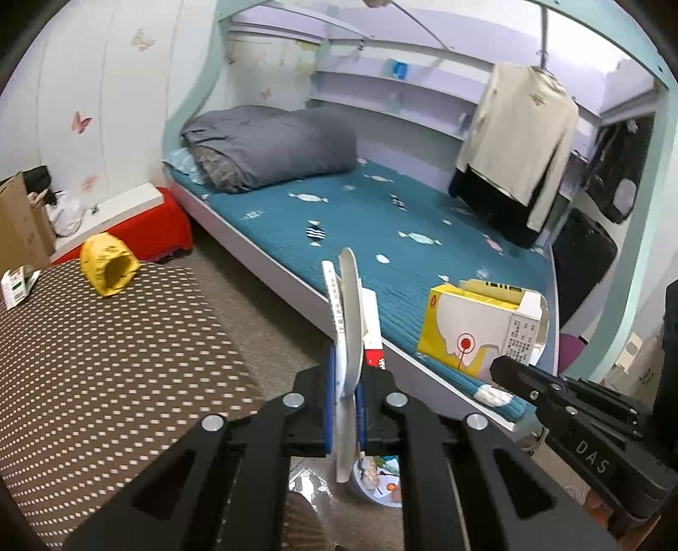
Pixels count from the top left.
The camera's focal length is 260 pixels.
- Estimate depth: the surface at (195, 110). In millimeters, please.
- 1091 millimeters
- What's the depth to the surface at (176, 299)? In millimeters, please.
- 241 millimeters
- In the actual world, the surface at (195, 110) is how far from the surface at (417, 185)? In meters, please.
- 1.428 meters
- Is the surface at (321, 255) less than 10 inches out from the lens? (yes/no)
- No
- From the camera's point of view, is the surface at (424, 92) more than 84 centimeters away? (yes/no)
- Yes
